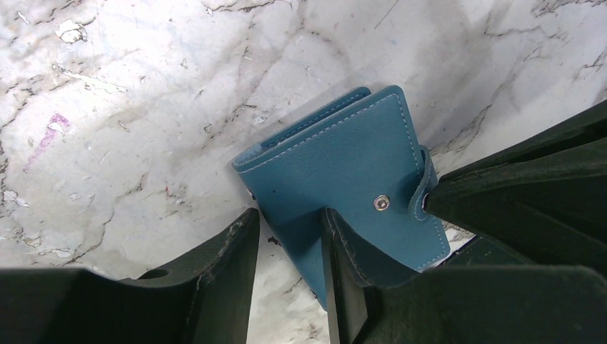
Seen from the camera, which is farther off, the surface at (177, 268) or the surface at (572, 265)? -> the surface at (572, 265)
How far is the surface at (177, 268) to the surface at (346, 198)? -> 8.8 cm
Which is the closer of the two, the surface at (441, 130) or the surface at (290, 205)? -> the surface at (290, 205)
How far away does the surface at (346, 198) sit from the point where this was shot? -> 14.7 cm
